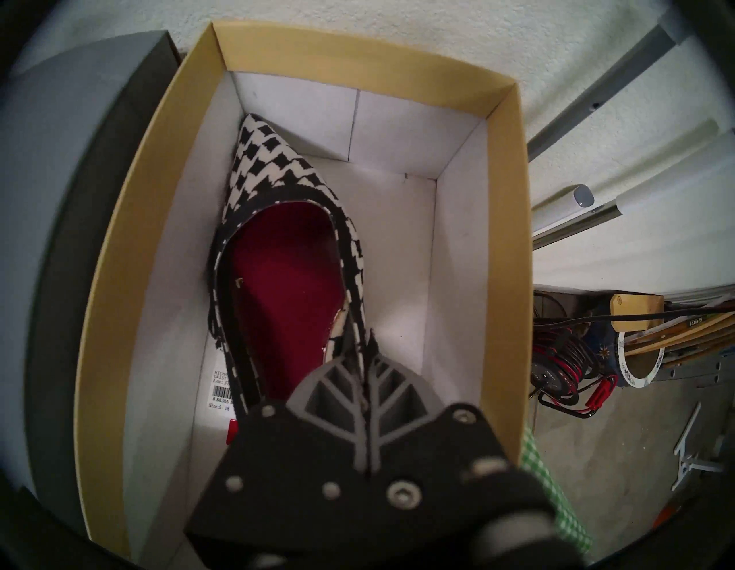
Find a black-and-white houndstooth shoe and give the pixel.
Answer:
(279, 263)

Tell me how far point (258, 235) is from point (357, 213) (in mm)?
77

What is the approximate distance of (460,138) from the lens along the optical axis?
6.25 inches

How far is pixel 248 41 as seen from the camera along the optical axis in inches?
4.27

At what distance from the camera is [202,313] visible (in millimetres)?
153

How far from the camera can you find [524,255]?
10.1 centimetres

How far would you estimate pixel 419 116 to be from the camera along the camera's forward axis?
14.6 centimetres

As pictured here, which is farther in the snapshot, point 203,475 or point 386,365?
point 203,475

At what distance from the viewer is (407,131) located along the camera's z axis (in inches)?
6.28

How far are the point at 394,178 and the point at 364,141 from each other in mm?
39

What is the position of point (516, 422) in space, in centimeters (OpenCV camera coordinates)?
(5.4, 5.0, 9.0)

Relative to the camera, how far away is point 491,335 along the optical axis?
0.11 m

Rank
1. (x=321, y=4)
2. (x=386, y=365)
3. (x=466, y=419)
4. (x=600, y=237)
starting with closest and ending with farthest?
1. (x=466, y=419)
2. (x=386, y=365)
3. (x=321, y=4)
4. (x=600, y=237)

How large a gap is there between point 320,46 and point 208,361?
177mm

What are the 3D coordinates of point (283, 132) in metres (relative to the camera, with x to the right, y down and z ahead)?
(-0.052, -0.095, 0.173)

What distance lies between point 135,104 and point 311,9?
0.387 ft

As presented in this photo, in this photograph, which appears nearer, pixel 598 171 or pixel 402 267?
pixel 402 267

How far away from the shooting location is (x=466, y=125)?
0.483 ft
